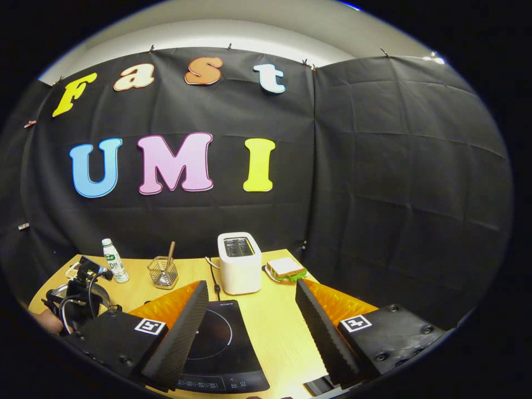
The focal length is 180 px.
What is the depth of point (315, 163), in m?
1.075
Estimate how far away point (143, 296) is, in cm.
46.1
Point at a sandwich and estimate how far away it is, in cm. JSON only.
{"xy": [285, 268], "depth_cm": 58.9}
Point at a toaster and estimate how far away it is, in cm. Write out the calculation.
Location: (239, 263)
Edge pixels: (219, 264), (262, 262)
Apparent size = sqrt((262 - 219)^2 + (264 - 262)^2) = 43 px
True size ≈ 12.2 cm
Depth = focal length * true size / apparent size = 180 * 12.2 / 43 = 51.1 cm
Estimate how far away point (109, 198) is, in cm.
69.8
